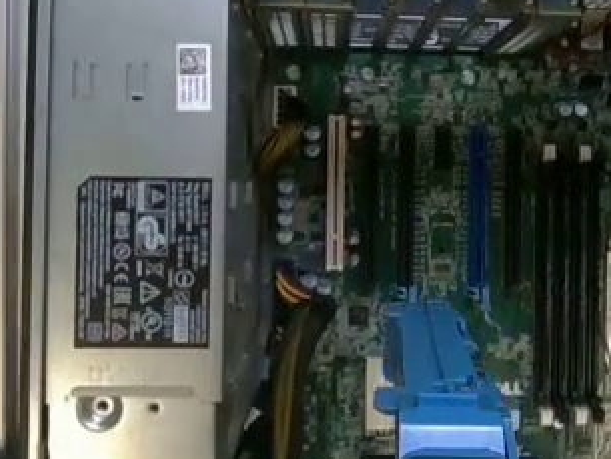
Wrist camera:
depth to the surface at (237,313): 34.1 cm.
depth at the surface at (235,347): 33.6 cm.
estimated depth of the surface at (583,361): 45.5 cm.
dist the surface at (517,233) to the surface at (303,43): 16.3 cm.
